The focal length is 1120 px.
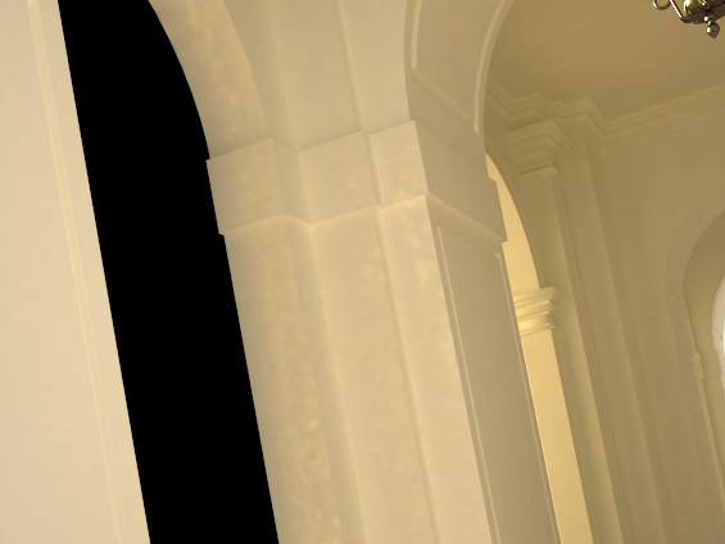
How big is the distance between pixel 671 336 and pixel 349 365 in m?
8.64

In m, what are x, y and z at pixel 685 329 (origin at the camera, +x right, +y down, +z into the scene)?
(4.42, 0.76, 15.23)

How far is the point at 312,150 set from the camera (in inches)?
266

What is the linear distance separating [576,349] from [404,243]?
677 cm

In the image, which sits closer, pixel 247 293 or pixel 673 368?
pixel 247 293

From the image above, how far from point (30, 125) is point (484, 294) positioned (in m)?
4.10

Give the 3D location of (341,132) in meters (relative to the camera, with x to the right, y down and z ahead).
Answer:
(-0.11, -0.78, 6.72)

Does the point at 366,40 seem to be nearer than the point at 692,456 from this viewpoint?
Yes

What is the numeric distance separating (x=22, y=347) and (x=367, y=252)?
3.57m

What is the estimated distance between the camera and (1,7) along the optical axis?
349 centimetres

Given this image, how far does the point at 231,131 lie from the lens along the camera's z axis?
667 centimetres

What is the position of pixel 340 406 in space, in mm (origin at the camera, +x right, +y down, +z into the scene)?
(-126, 765, 6433)

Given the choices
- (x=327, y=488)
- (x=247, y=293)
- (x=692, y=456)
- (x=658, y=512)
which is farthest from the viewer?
(x=692, y=456)

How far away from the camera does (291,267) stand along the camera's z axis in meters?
6.38

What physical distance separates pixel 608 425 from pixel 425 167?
736 centimetres

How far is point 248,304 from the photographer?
6465 mm

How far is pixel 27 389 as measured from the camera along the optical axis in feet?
10.1

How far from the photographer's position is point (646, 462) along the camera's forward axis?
1306 cm

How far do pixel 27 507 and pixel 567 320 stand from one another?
10.6 metres

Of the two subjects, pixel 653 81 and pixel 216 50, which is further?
pixel 653 81

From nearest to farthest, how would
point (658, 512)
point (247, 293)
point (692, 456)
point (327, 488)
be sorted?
point (327, 488), point (247, 293), point (658, 512), point (692, 456)

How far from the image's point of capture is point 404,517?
6178 mm

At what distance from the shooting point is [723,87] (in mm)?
14239
